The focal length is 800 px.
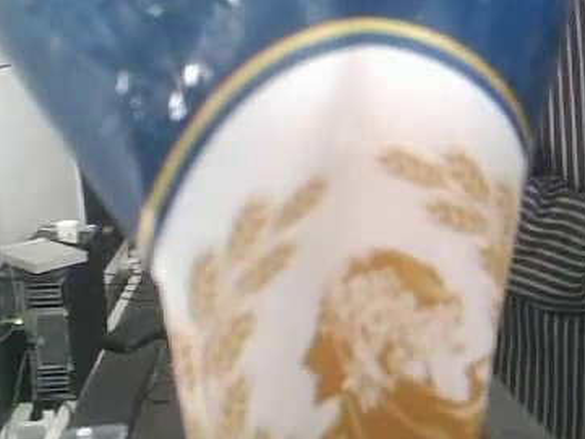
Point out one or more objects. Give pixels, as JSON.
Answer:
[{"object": "long spaghetti packet", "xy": [336, 318]}]

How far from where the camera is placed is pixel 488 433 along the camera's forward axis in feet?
0.29

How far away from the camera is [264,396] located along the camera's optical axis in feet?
0.26

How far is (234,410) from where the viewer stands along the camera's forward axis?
79mm

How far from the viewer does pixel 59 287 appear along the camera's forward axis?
289.3 cm

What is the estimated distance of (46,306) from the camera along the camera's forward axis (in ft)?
9.57

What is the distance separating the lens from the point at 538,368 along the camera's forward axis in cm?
68.5

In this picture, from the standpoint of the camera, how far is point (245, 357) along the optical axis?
79 mm

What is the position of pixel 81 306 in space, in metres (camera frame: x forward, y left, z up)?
(2.919, 0.750, -0.310)

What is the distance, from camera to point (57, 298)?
9.528 ft
